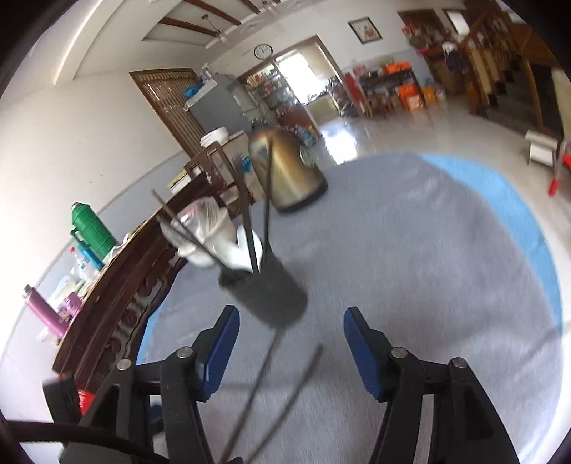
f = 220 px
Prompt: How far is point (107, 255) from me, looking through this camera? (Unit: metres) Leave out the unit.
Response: 0.726

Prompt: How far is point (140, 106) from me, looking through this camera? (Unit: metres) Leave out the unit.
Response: 1.626

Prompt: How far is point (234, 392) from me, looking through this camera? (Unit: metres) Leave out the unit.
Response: 0.233

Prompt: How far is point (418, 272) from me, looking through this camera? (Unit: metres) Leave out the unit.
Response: 0.226

